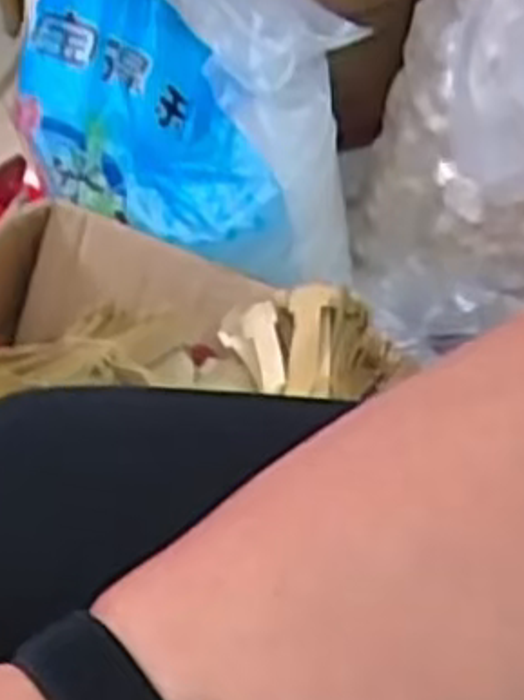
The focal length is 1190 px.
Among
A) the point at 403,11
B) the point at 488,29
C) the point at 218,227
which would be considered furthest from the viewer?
the point at 403,11

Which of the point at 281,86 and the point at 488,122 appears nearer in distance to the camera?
the point at 488,122

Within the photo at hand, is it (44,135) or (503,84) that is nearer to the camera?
(503,84)

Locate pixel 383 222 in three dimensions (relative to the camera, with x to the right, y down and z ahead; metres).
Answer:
(0.095, -0.099, 0.951)

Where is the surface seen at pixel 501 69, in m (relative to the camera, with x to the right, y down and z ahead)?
(0.149, -0.173, 0.764)

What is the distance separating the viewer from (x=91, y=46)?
86.0 cm

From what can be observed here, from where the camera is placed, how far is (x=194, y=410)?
39.9cm

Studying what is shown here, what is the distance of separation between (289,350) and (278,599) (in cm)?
47.1

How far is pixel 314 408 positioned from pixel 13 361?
0.34 metres

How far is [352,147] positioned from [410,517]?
86.9cm

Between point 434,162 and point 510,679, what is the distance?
65.9cm

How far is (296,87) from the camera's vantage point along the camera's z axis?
0.90m

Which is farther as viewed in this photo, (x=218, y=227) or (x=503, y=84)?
(x=218, y=227)

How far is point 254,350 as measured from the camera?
0.75 meters

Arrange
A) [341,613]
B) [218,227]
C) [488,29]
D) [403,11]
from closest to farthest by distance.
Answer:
[341,613] → [488,29] → [218,227] → [403,11]

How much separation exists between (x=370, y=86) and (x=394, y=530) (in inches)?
32.85

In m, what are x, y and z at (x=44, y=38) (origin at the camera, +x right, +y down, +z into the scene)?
(-0.153, -0.218, 0.861)

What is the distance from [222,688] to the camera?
26.2 cm

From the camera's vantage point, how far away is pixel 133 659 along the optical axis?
261 mm

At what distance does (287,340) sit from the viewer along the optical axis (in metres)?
0.73

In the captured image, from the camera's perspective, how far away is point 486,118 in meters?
0.78

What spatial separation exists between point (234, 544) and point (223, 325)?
494 millimetres

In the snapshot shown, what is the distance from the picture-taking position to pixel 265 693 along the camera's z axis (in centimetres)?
26.4
